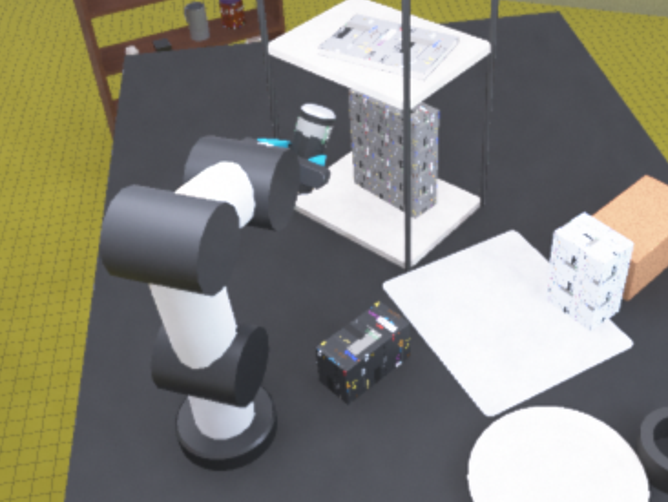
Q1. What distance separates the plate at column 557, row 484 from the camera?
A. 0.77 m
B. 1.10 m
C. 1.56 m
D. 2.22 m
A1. B

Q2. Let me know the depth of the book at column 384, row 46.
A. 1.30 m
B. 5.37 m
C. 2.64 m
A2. A

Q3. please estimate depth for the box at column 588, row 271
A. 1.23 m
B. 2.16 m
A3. A

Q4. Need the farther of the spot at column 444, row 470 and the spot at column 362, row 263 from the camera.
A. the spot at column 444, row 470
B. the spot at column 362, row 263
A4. B

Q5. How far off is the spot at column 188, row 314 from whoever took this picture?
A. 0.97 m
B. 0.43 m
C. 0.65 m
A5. A

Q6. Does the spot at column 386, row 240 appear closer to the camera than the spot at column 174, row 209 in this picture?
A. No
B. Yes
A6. A

